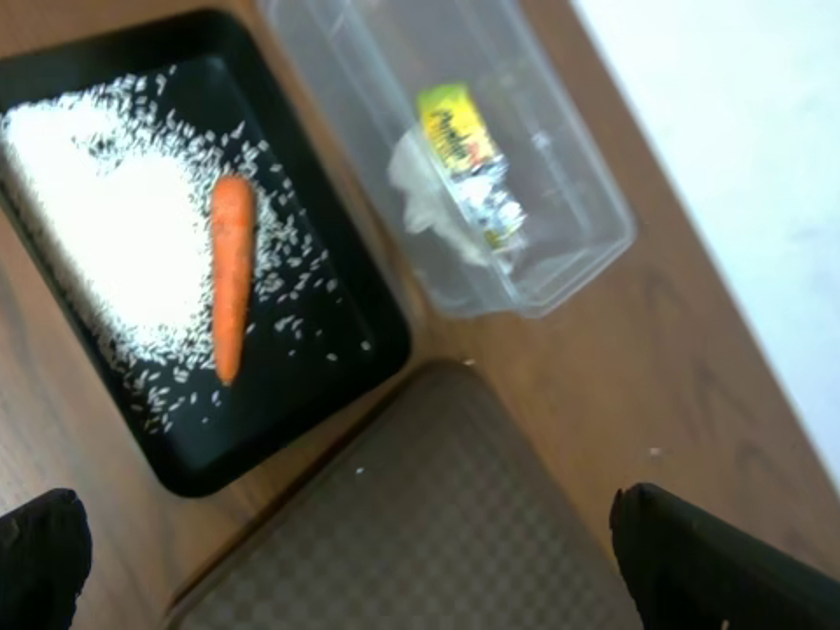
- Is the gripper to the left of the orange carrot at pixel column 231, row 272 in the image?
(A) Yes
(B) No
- (B) No
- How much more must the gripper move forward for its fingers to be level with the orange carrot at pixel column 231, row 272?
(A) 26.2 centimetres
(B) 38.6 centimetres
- (A) 26.2 centimetres
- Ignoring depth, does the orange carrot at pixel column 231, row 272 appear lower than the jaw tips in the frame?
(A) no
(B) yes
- (A) no
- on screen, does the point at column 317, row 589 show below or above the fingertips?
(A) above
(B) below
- (B) below
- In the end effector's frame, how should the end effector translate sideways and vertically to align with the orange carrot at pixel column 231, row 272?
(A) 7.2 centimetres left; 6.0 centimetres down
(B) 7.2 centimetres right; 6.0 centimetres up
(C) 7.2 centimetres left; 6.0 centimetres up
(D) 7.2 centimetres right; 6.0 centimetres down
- (A) 7.2 centimetres left; 6.0 centimetres down
